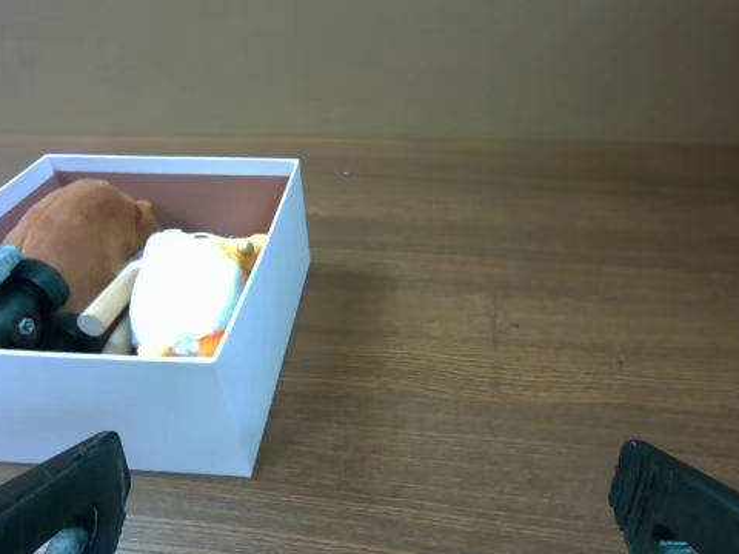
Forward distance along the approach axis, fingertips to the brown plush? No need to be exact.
~9 in

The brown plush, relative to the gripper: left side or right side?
Left

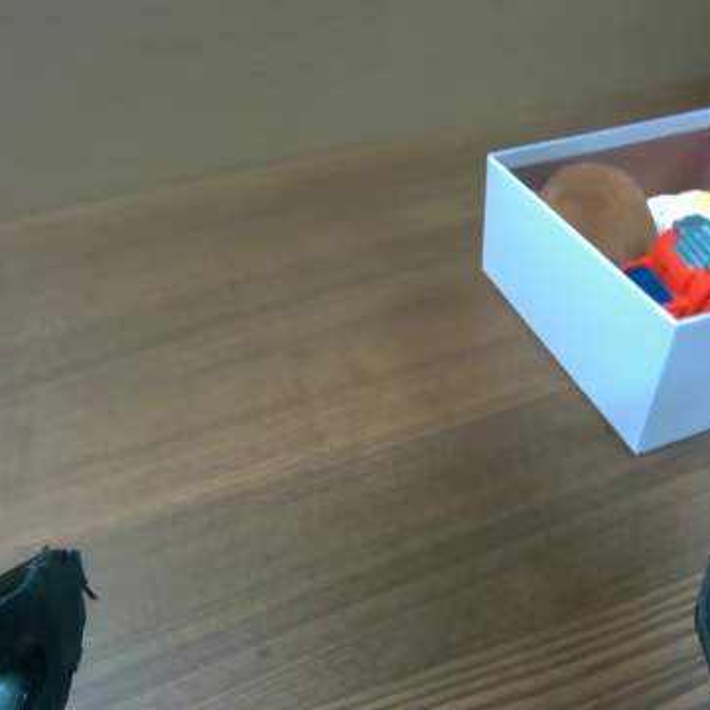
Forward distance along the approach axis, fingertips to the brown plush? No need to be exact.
~12 in

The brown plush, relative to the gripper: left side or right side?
Right

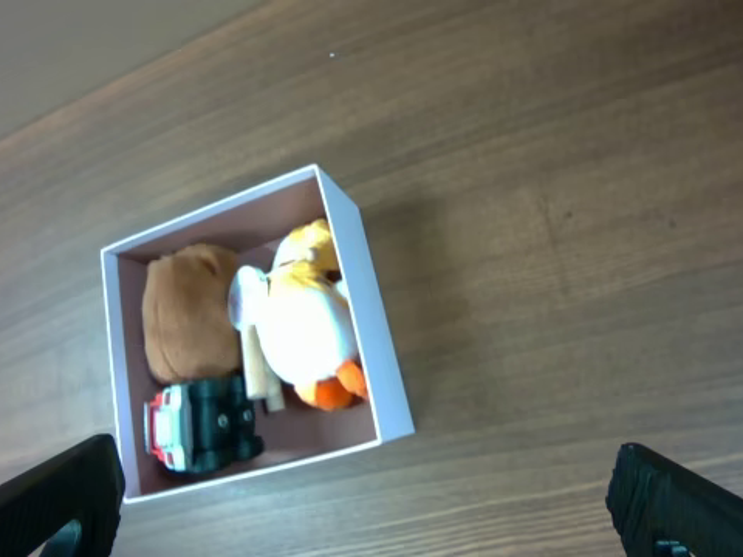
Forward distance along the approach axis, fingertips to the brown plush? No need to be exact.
~9 in

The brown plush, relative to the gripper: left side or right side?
Left

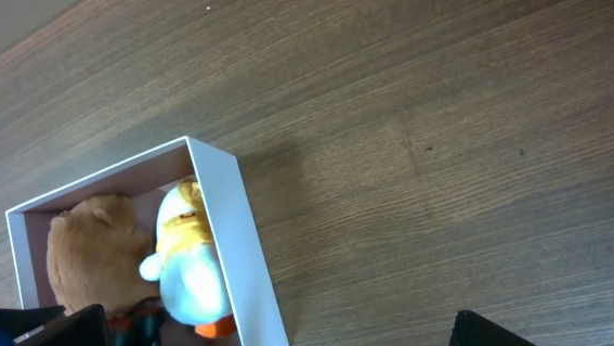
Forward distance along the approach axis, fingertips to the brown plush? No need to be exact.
~7 in

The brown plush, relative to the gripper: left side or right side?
Left

